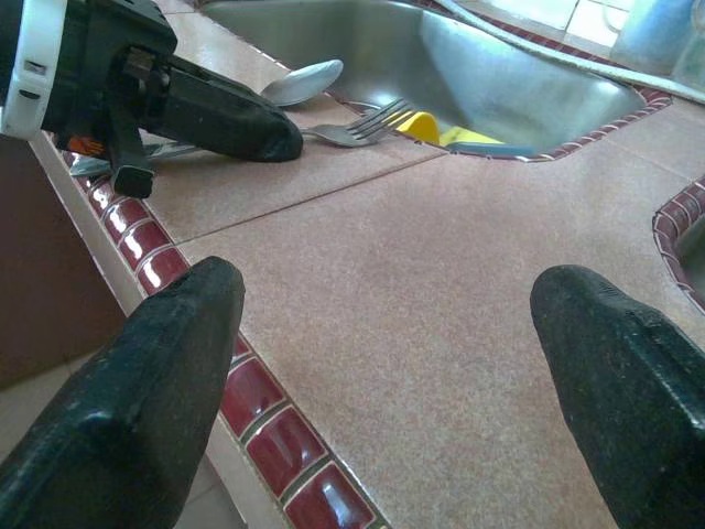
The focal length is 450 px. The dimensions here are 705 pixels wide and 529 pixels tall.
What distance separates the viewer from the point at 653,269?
0.187 metres

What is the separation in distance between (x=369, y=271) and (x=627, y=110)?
39.3 cm

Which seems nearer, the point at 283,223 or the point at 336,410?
the point at 336,410

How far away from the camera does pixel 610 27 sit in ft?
1.634

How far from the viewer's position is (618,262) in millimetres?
187

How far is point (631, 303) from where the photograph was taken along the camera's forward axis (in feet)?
0.249

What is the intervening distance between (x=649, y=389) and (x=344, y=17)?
0.618 m

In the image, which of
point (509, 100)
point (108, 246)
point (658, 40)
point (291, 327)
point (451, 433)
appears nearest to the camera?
point (451, 433)

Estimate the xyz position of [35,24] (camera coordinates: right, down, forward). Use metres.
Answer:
(-0.100, -0.074, 0.140)

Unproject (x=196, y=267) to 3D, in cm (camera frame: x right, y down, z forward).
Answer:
(-3.2, 0.2, 9.1)

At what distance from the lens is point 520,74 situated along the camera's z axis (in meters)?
0.514

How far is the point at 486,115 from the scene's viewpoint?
0.565 metres

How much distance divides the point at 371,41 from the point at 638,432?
63.9cm

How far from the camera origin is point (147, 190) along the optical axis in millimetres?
161

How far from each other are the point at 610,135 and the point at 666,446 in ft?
0.955

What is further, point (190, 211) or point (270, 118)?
point (270, 118)

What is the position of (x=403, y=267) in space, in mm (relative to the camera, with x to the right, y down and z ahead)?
(20, 3, 171)

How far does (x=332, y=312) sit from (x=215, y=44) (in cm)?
28.5

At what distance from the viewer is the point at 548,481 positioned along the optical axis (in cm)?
11.4

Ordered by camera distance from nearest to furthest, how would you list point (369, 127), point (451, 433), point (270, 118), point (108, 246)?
point (451, 433) < point (108, 246) < point (270, 118) < point (369, 127)

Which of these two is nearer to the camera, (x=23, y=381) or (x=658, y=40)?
(x=658, y=40)

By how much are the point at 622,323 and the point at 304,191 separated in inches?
6.03

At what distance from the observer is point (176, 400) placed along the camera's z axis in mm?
64
